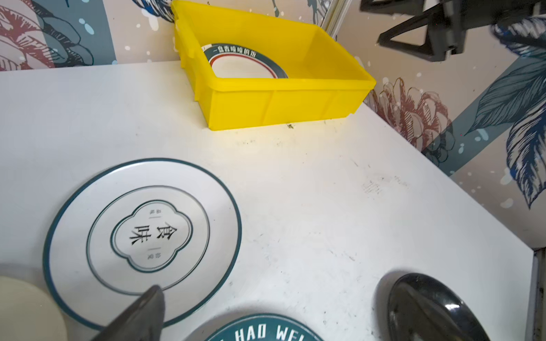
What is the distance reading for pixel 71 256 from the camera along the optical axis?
22.4cm

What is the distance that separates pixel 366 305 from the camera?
0.291 metres

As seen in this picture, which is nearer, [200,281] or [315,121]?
[200,281]

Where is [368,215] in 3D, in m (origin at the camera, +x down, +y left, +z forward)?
(0.069, -0.158, 0.383)

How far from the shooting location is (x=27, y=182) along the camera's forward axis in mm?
259

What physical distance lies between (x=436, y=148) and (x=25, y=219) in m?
0.765

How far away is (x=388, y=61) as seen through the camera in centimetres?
61.0

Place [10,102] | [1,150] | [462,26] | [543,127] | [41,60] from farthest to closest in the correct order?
1. [543,127]
2. [41,60]
3. [10,102]
4. [1,150]
5. [462,26]

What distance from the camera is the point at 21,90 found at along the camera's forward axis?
32.6 centimetres

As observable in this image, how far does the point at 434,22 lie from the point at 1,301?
46.7 cm

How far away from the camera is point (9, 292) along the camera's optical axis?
0.194m

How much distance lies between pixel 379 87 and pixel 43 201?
0.722 m

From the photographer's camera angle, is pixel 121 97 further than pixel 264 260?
Yes

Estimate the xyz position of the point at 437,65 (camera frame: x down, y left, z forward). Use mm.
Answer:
(-230, -386, 531)

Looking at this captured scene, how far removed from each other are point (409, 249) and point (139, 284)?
369mm

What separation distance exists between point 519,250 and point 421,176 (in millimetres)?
216

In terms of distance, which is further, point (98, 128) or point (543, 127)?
point (543, 127)

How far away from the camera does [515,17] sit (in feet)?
0.691

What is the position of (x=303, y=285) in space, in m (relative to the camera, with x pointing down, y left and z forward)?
(0.128, -0.037, 0.284)

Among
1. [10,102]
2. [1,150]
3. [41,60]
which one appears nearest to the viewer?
[1,150]

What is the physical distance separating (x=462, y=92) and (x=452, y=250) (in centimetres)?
33.7

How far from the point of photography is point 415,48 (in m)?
0.298

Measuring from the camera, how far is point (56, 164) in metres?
0.280
